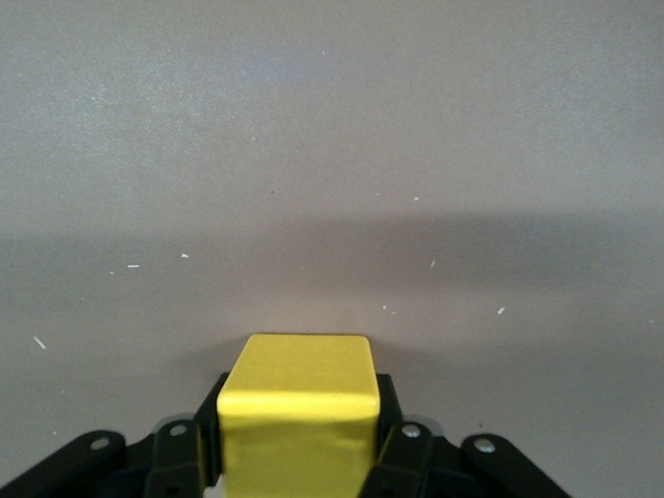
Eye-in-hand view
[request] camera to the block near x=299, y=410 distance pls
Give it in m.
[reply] 0.120 m
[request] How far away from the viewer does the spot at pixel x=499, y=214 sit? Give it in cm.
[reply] 15.9 cm
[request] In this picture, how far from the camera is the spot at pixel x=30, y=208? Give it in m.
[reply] 0.157 m
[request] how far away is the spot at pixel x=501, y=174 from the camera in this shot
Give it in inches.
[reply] 6.1 in
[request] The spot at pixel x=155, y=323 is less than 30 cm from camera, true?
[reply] yes
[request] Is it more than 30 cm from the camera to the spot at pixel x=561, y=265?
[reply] no
